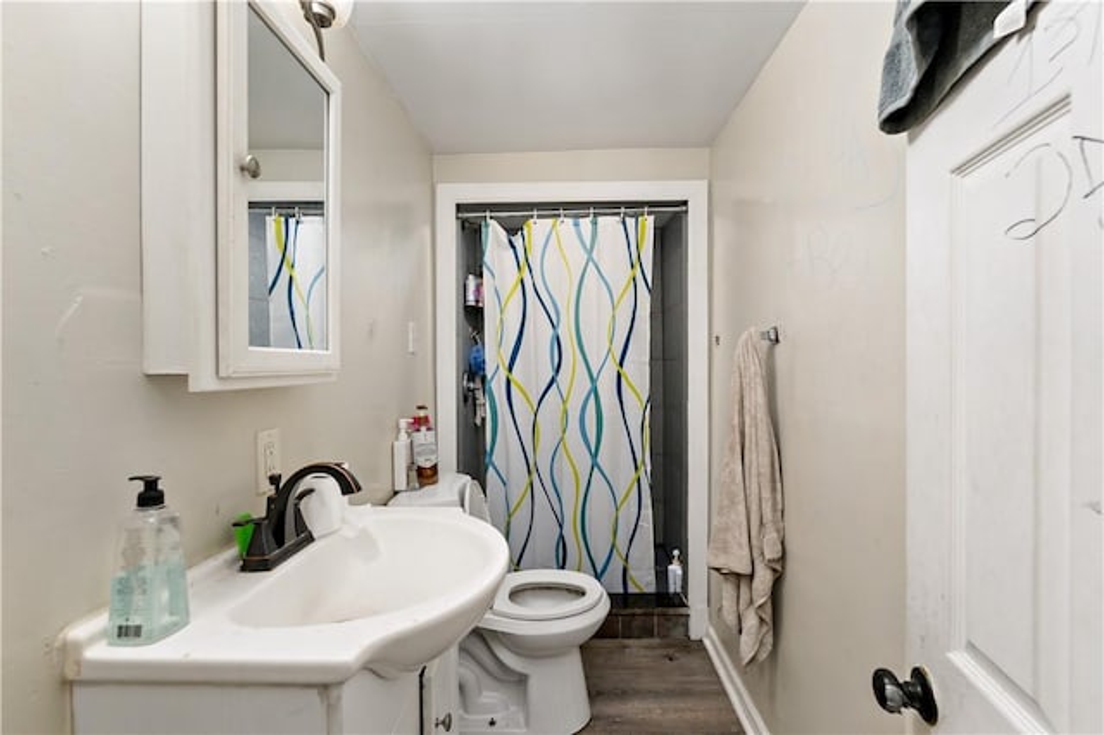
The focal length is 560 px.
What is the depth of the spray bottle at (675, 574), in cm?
262.7
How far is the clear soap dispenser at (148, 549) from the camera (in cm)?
70.8
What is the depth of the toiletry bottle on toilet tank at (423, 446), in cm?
200.6
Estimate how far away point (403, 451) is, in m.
1.902
